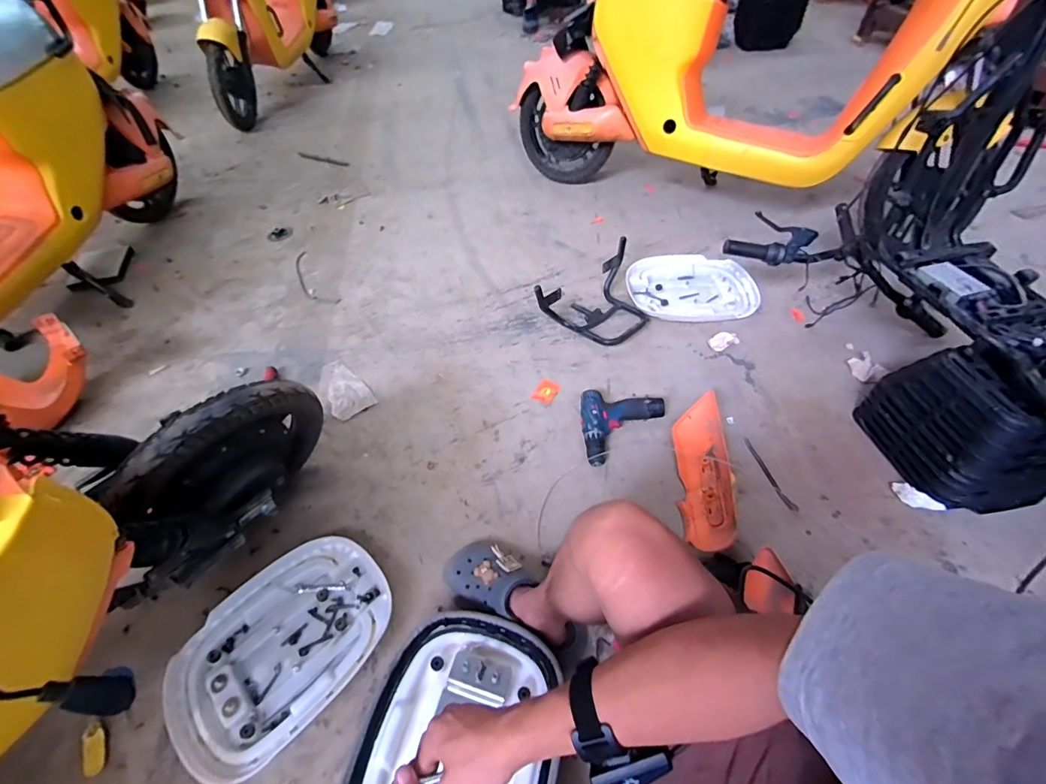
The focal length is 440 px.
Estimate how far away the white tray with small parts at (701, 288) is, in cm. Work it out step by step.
Opposite edges: (626, 288), (758, 288)
Physical size ≈ 38.3 cm
Apparent size = 758 - 626 = 132 px
Depth = focal length × physical size / apparent size = 440 × 38.3 / 132 = 127.7 cm
